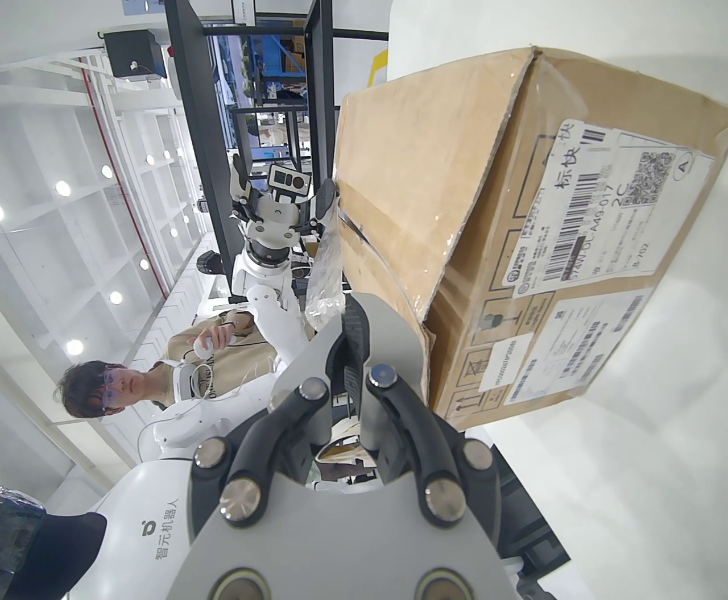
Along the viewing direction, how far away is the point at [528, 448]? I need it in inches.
12.7 in.

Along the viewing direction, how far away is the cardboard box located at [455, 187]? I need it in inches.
5.3 in.

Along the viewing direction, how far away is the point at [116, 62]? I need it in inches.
110.2 in.

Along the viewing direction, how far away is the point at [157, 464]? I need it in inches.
17.7 in.

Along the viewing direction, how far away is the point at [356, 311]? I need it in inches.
4.3 in.

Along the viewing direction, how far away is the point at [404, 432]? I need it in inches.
2.8 in.

